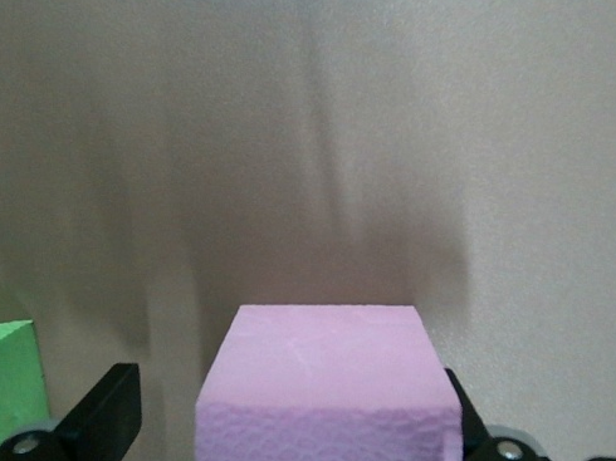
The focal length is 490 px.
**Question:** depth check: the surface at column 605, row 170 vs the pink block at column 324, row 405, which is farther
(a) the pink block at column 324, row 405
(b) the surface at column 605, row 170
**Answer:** (b)

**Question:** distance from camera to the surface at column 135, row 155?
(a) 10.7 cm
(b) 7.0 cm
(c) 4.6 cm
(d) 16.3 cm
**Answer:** (d)

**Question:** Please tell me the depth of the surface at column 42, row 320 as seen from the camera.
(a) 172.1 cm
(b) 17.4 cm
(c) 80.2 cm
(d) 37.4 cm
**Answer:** (b)

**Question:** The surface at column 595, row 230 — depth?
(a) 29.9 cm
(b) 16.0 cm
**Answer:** (b)

